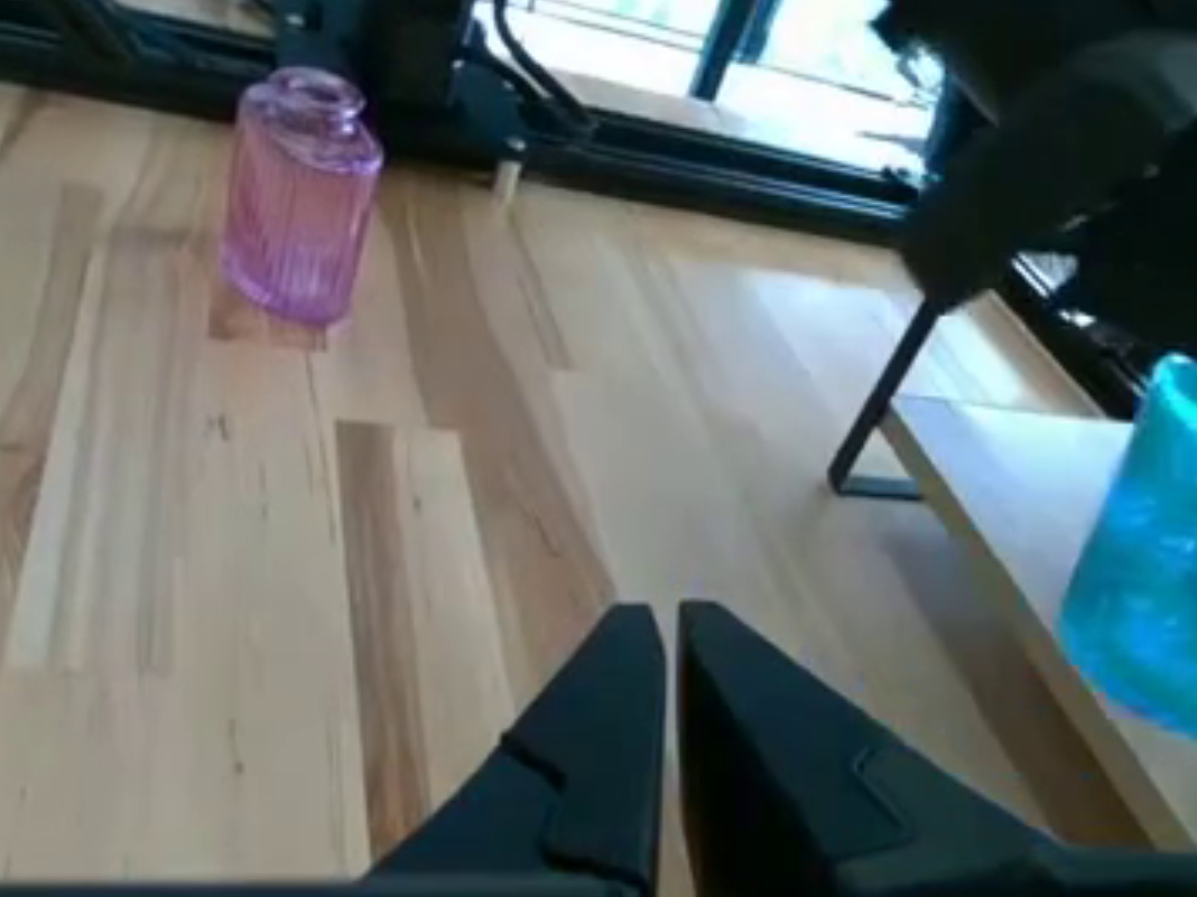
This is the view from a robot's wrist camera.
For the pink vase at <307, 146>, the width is 52 mm.
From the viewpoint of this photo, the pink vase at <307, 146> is 393 mm away.
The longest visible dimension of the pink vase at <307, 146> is 92 mm.
